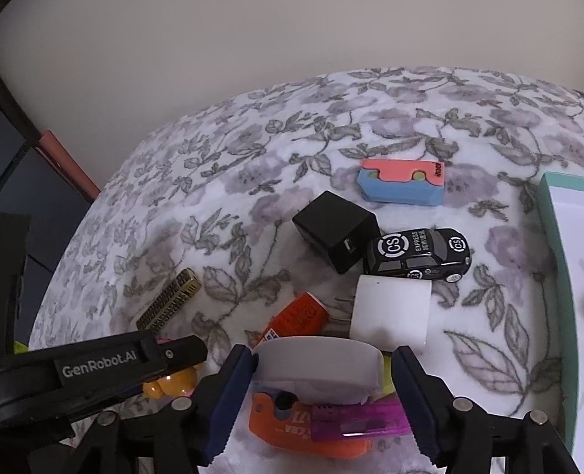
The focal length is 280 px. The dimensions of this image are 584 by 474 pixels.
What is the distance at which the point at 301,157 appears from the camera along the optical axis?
0.979 feet

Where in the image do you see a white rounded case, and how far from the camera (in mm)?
(318, 371), 97 mm

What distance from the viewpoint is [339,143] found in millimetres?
287

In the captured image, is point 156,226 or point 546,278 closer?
point 546,278

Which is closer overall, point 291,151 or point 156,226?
point 291,151

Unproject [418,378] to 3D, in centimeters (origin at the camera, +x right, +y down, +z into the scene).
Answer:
(4.3, 4.7, 7.8)

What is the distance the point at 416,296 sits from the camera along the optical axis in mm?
134

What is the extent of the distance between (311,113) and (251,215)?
0.19 metres

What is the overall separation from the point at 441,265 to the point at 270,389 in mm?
127

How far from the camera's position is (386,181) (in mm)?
207

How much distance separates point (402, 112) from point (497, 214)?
0.18 m

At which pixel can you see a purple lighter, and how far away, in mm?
[359,420], 108 mm

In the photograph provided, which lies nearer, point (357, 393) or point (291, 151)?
point (357, 393)

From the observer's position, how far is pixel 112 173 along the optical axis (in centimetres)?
112.7

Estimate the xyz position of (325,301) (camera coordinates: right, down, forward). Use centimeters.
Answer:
(2.3, 4.4, 18.6)

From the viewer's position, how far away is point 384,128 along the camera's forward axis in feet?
0.90

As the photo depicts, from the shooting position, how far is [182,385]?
151mm

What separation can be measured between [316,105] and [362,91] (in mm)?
69

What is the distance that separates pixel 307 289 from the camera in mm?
197
